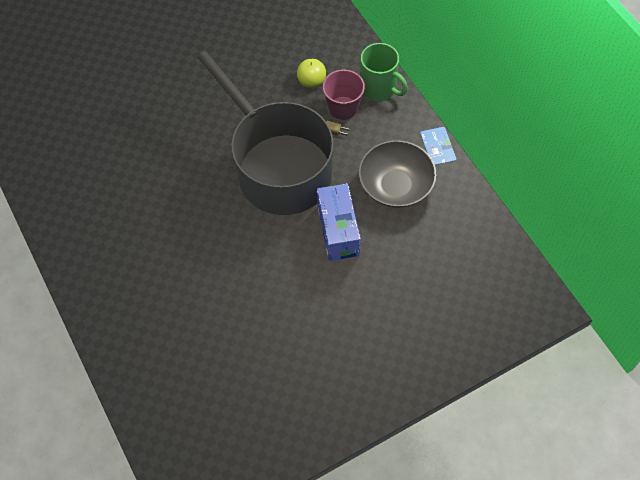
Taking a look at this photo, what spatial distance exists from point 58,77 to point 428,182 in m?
0.850

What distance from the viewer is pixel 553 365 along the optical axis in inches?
98.37

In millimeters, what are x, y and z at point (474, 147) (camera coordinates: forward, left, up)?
(2710, -449, 269)

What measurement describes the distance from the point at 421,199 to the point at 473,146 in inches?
36.18

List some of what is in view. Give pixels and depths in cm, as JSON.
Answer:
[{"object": "bowl", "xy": [397, 173], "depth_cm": 192.7}, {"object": "mug", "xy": [381, 81], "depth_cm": 195.7}]

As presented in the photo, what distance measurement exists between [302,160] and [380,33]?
45.41 inches

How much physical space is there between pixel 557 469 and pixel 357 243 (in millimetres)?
974

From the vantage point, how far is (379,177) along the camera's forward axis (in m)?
1.923

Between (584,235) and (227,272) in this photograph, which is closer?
(227,272)

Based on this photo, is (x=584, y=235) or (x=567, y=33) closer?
(x=567, y=33)

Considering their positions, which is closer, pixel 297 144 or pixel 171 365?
pixel 171 365

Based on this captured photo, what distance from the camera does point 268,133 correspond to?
1.956 meters

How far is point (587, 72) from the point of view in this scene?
2.009 metres

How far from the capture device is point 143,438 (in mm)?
1680

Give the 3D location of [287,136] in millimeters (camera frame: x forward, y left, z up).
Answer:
(1974, 69, 219)

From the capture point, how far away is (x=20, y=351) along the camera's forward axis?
8.329ft

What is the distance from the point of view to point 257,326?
5.833 feet

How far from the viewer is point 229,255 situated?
6.067 feet
